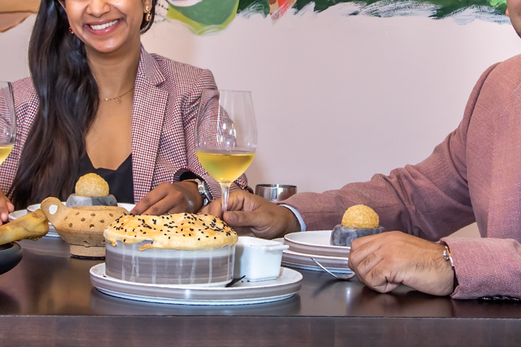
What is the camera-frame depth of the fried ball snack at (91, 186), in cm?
159.5
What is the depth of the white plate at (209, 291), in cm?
106.4
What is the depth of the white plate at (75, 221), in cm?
166.5
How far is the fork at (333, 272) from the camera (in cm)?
134.7
